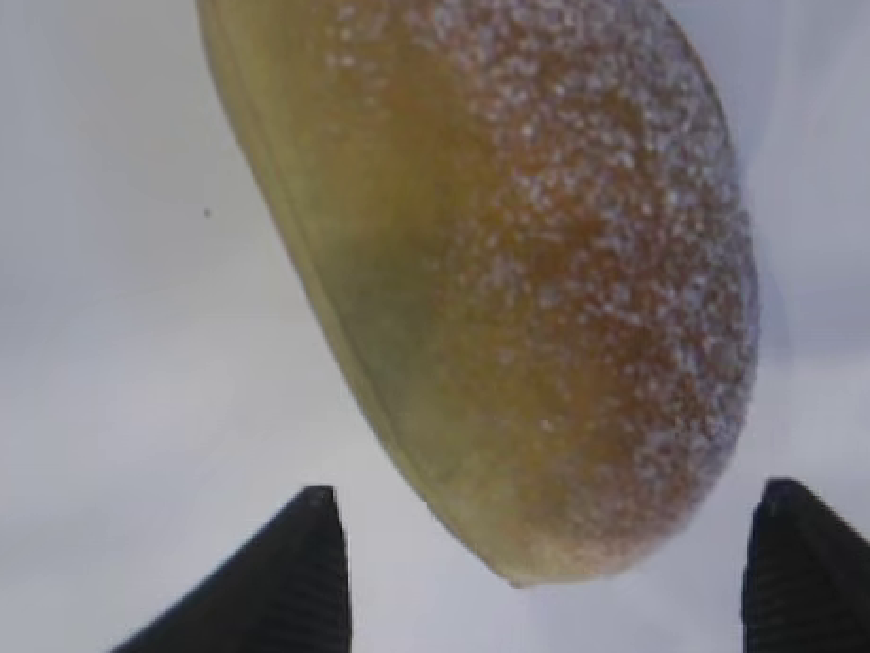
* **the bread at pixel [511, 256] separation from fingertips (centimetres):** 3.6
